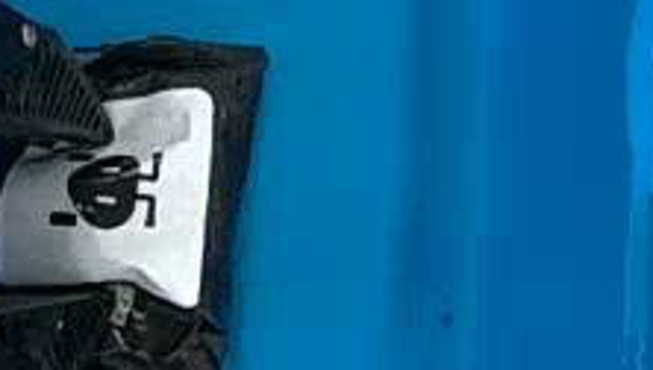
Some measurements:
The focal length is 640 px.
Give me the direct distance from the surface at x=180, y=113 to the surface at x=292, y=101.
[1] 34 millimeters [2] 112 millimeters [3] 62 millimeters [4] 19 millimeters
[3]
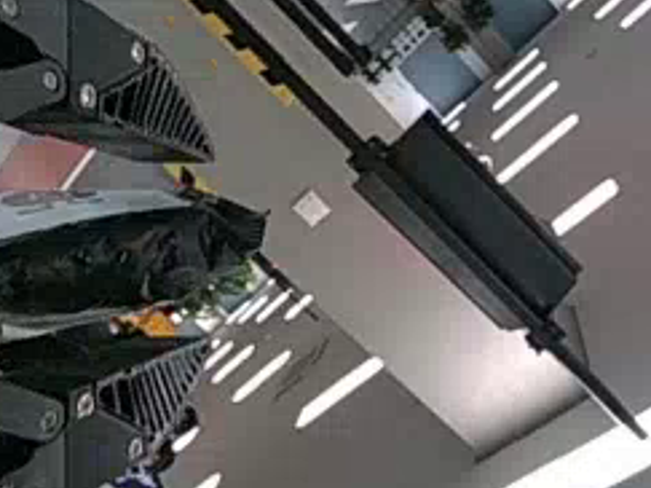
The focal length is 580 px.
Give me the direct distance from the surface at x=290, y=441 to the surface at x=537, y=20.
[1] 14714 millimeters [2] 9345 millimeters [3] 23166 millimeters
[2]
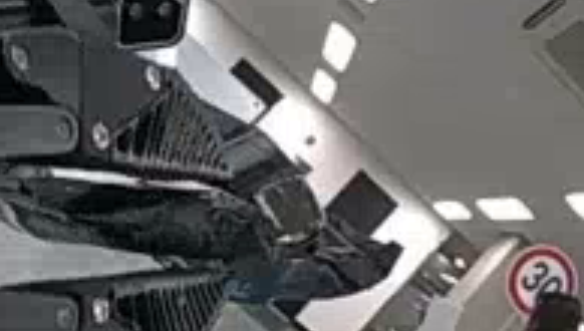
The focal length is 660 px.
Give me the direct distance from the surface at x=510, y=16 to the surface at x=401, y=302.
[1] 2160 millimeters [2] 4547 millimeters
[2]
